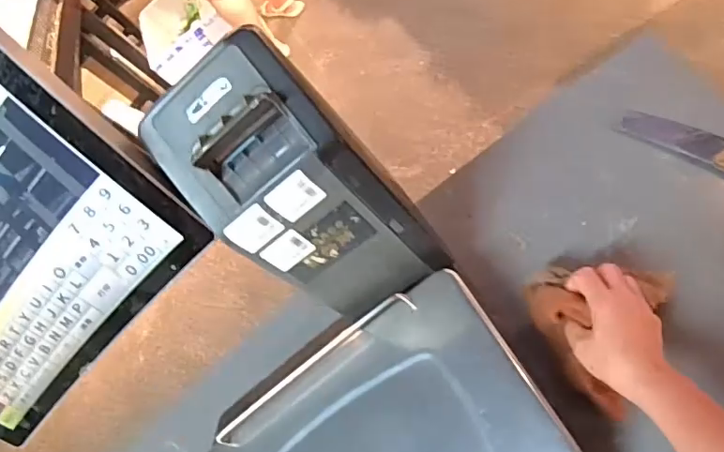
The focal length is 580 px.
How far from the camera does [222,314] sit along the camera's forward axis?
176.4 centimetres

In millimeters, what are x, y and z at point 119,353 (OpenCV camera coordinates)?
(-870, 413, 1878)

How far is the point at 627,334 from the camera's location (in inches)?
17.19

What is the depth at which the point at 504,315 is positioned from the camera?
59.1 centimetres

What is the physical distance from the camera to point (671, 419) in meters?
0.369

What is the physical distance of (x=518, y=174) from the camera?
0.687 metres

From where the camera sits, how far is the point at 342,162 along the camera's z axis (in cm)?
42.4

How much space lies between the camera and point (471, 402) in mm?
481

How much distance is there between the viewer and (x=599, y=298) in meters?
0.468

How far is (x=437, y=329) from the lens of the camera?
21.12 inches

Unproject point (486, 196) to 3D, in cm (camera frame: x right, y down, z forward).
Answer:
(14.9, -3.7, 68.9)

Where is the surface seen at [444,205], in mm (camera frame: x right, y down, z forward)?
(100, -26, 704)
